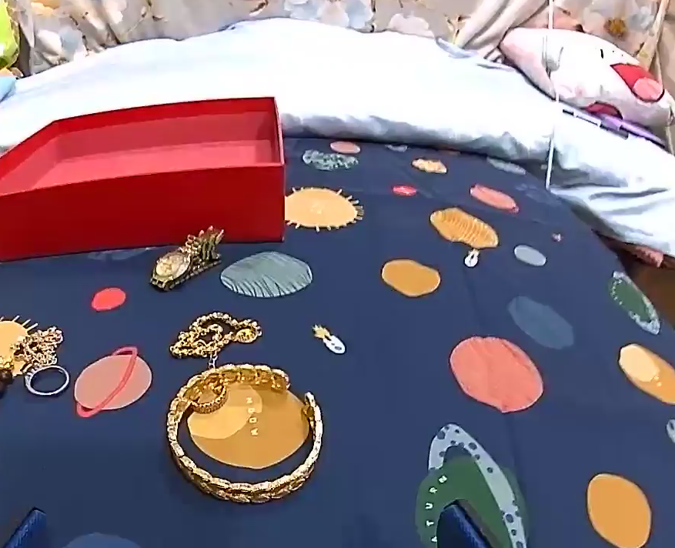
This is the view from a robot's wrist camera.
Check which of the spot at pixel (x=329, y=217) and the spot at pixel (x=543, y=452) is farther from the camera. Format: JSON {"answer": "spot at pixel (x=329, y=217)"}
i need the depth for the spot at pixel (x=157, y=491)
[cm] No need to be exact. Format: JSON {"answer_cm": 14}
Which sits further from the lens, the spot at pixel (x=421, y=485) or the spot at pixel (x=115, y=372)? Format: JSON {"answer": "spot at pixel (x=115, y=372)"}
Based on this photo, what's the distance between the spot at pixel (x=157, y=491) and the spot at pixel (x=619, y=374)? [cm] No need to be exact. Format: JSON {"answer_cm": 23}
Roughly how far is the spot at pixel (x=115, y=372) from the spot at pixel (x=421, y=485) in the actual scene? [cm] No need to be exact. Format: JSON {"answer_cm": 14}
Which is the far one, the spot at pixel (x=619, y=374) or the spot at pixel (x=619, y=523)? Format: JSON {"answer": "spot at pixel (x=619, y=374)"}
